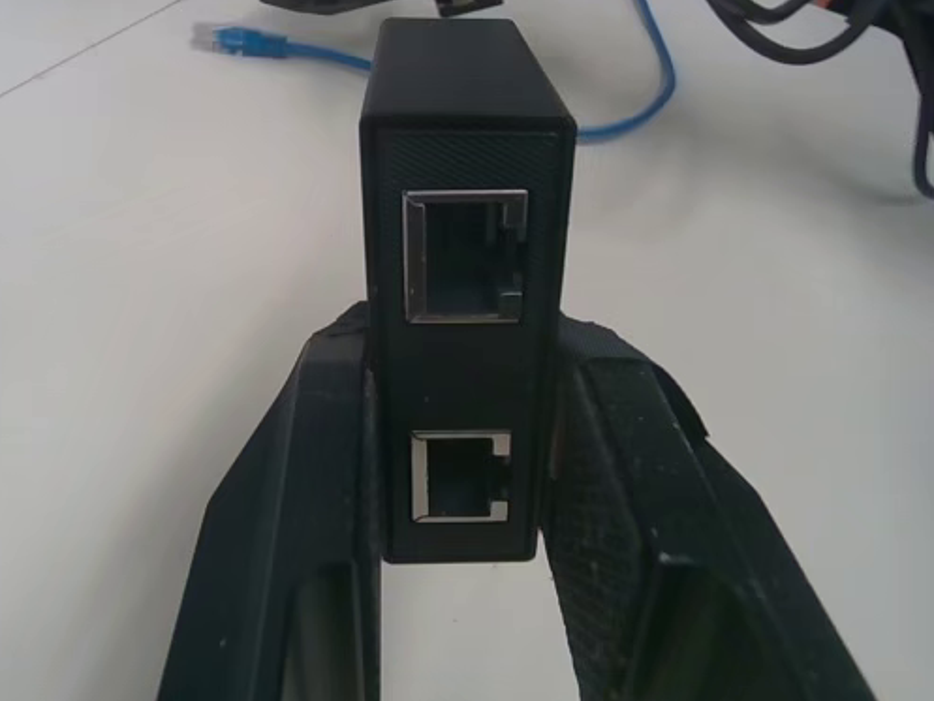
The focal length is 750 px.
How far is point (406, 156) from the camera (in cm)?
7.3
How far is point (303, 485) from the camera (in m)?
0.063
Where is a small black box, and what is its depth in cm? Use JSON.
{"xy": [465, 130], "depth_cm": 7.1}
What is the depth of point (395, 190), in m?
0.074
